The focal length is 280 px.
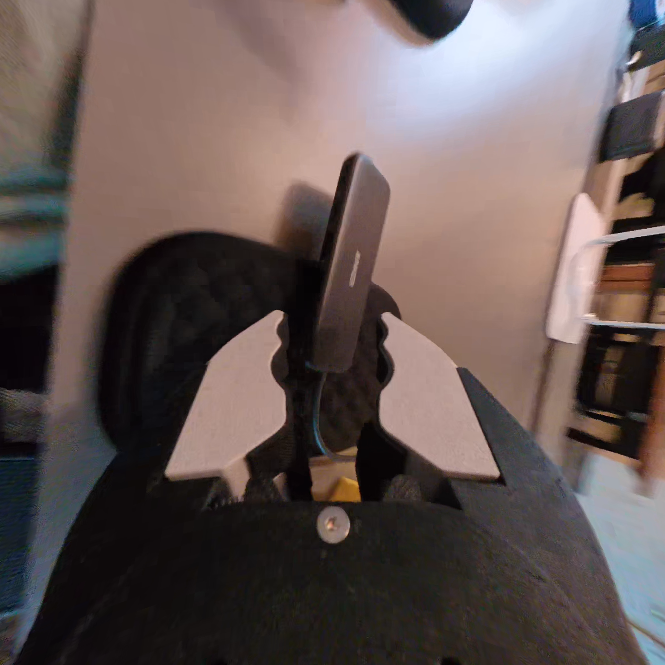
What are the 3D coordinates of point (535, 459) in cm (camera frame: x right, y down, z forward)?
(4.8, 3.0, 6.6)

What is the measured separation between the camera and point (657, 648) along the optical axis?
291.1 cm

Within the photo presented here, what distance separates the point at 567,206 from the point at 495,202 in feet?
0.706

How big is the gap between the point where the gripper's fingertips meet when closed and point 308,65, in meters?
0.146

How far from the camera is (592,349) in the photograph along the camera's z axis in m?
1.368

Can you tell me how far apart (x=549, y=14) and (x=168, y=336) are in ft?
1.608

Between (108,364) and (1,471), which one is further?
(1,471)

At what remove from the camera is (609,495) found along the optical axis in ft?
11.014

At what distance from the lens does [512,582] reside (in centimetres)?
4.3

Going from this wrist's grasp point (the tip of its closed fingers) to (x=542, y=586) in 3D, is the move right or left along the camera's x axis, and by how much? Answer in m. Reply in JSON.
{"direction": "right", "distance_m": 0.033}

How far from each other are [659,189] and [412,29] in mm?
1861

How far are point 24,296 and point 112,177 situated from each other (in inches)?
3.97

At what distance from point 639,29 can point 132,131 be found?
80.0 centimetres

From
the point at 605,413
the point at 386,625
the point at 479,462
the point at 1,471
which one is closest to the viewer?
the point at 386,625

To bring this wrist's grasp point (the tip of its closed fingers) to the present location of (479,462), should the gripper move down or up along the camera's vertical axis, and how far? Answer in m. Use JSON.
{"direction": "down", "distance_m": 0.038}

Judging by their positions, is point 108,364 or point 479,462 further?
point 108,364

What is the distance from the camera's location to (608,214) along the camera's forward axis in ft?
1.732

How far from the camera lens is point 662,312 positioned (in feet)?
4.251

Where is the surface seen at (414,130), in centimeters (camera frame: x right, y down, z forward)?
(6.3, -15.6, 21.5)

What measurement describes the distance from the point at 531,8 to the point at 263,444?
1.511ft

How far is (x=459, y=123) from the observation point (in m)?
0.243

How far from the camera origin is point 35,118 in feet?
0.361

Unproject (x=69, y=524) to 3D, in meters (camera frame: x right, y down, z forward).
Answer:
(-0.123, 0.089, 0.130)

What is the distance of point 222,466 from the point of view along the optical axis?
6.3cm

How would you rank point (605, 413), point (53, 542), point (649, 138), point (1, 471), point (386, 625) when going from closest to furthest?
point (386, 625), point (53, 542), point (1, 471), point (649, 138), point (605, 413)

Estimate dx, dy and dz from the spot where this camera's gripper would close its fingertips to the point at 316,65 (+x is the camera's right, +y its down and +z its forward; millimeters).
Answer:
(-9, -147, 17)

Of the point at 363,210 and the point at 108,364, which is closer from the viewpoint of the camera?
the point at 108,364
